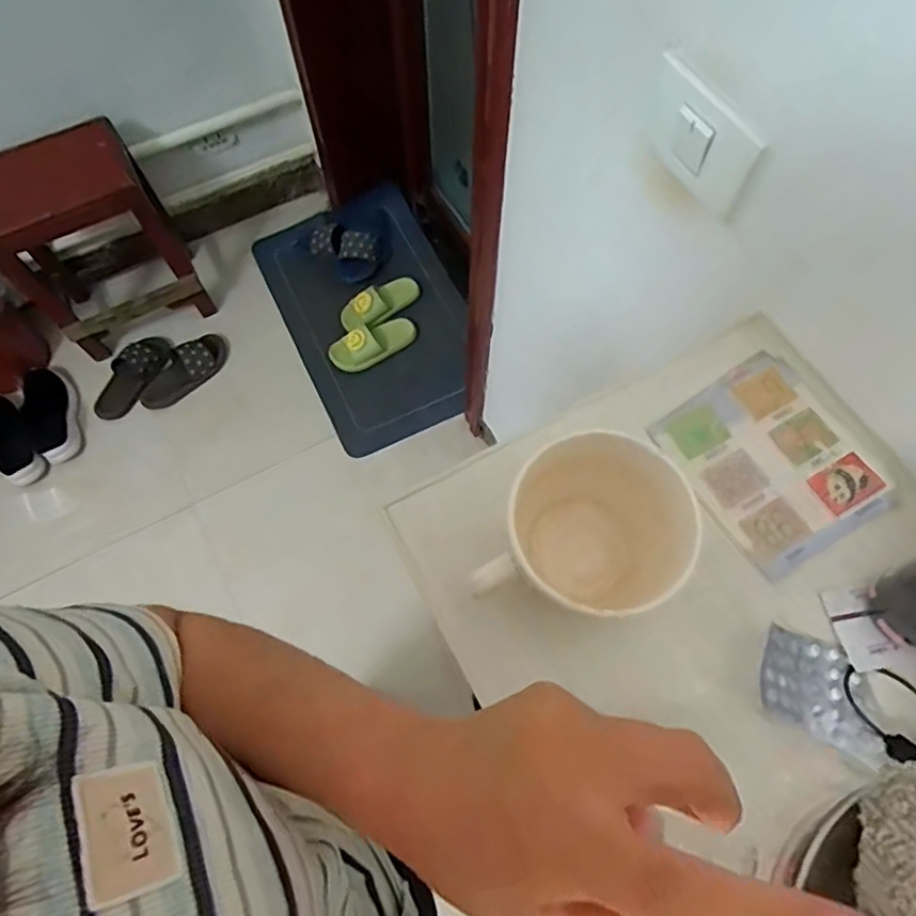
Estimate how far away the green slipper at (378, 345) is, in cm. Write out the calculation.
Opposite edges: (332, 364), (411, 321)
True size across the line of sight: about 23.9 cm
Size in the image = sqrt((411 - 332)^2 + (364 - 321)^2) = 90 px
Focal length: about 600 px
Distance = focal length * true size / size in the image = 600 * 23.9 / 90 = 159.3 cm
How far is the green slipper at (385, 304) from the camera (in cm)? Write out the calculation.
Opposite edges: (340, 321), (417, 283)
True size across the line of sight: about 23.7 cm
Size in the image = sqrt((417 - 340)^2 + (321 - 283)^2) = 86 px
Distance = focal length * true size / size in the image = 600 * 23.7 / 86 = 165.3 cm
